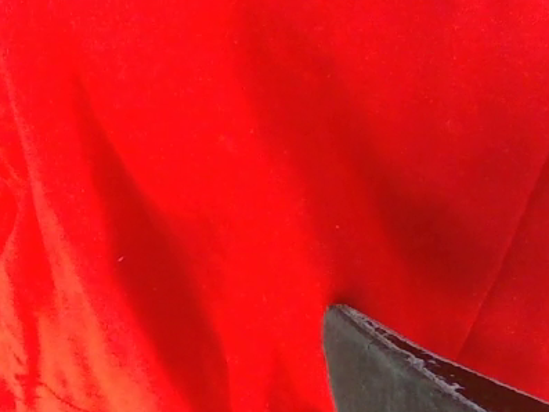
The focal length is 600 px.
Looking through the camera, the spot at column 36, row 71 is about 17.7 centimeters away.
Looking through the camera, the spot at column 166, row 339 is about 17.9 centimeters away.
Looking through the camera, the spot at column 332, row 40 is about 15.6 centimeters away.
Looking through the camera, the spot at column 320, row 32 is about 15.6 centimeters away.
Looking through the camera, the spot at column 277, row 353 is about 17.3 centimeters away.
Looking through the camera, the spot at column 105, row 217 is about 17.9 centimeters away.
